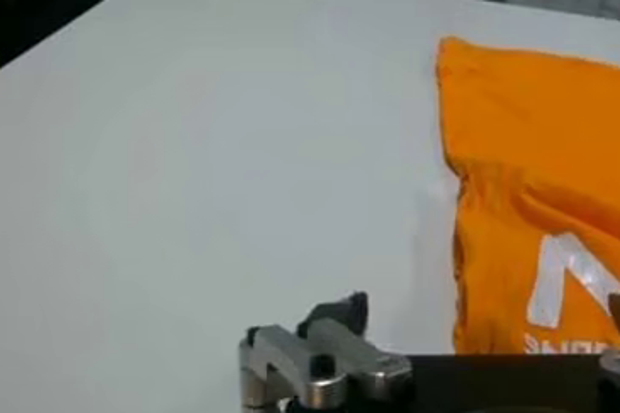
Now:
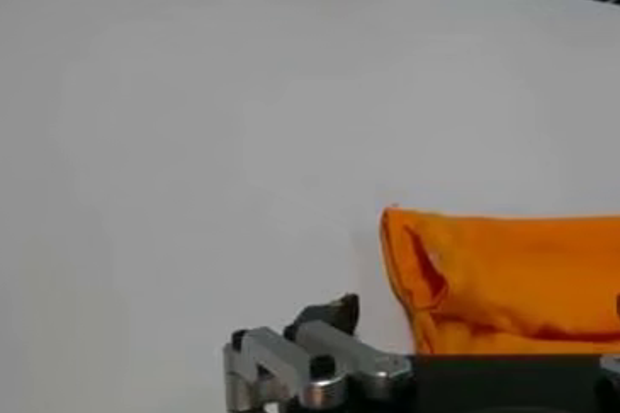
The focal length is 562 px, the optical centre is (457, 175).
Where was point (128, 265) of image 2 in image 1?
[305, 302]
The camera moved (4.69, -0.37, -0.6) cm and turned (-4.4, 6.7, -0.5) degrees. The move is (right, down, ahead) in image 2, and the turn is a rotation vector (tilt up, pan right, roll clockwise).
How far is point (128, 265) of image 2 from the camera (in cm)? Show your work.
In image 1: (305, 302)
Lens distortion: small
Without the rotation = (305, 302) rotated by (4.4, -6.7, 0.5) degrees = (234, 260)
Shift in x = 234 − 128 = 106 px
Pixels from centre = 234 − 457 = -223 px
Depth = (focal length × move right − pixels from centre × move ahead) / shift = (562 × 4.69 − (-223) × (-0.6)) / 106 = (2635.78 − 133.8) / 106 = 2501.98 / 106 = 23.6 cm
